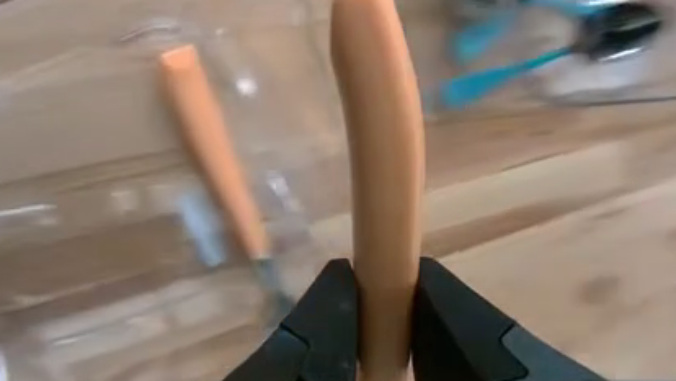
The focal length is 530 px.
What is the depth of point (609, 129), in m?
0.415
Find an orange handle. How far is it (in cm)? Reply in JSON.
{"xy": [191, 102], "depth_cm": 26.9}
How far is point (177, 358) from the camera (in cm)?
27.0
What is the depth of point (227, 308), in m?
0.280
